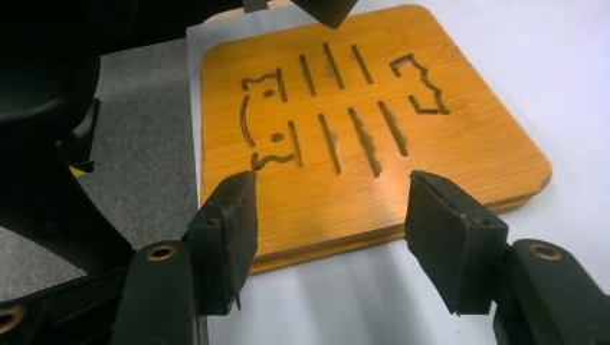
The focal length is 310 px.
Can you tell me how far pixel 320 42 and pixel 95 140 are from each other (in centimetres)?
115.1

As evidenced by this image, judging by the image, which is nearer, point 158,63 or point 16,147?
point 16,147

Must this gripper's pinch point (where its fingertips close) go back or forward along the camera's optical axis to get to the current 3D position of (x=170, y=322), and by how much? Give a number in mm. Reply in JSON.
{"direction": "back", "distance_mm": 62}

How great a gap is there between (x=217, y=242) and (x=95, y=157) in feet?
3.871

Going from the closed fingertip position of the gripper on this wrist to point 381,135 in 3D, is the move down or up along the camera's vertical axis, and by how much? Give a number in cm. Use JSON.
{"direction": "up", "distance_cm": 2.6}

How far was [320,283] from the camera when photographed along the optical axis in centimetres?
12.0

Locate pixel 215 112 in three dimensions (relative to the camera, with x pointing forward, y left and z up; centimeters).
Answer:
(16.6, 4.8, 3.3)

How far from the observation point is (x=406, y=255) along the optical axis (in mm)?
122

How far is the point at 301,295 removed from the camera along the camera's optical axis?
119 millimetres

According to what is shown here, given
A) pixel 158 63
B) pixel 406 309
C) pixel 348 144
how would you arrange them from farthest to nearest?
pixel 158 63, pixel 348 144, pixel 406 309

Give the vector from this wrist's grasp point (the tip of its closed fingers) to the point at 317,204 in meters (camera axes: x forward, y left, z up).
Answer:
(0.019, 0.004, -0.005)

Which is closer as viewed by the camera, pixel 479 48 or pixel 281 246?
pixel 281 246

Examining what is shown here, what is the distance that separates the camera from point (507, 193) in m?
0.122

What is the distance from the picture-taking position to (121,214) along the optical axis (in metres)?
0.903

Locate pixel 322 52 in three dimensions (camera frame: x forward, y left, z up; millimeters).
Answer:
(184, -11, 72)

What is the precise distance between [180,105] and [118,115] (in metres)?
0.230

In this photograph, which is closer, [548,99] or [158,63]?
[548,99]

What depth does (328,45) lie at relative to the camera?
0.612ft

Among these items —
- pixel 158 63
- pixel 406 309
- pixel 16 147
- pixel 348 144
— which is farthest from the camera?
pixel 158 63

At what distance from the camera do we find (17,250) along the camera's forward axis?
35.61 inches

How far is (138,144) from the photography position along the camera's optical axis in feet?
3.423

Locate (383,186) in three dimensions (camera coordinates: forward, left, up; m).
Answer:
(0.132, -0.033, -0.005)

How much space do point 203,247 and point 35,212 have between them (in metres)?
0.257

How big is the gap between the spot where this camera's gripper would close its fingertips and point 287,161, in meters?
0.039

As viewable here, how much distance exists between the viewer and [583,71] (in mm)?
162

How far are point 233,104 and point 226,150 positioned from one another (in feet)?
0.102

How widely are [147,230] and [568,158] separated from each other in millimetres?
931
